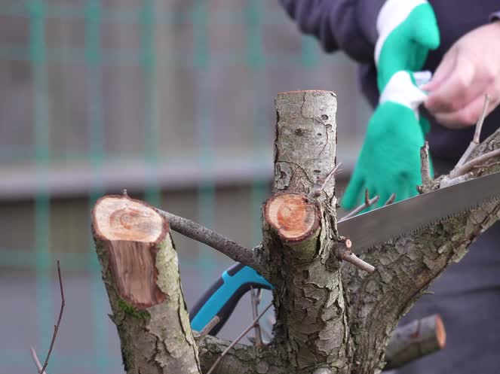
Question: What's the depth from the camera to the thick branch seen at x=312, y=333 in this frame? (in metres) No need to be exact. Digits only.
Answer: 1.71

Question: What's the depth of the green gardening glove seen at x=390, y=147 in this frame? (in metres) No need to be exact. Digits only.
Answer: 2.06

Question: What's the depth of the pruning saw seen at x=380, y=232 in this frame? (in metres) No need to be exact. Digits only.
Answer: 1.79

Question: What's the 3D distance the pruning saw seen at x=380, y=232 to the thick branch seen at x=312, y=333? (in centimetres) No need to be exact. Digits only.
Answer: 16

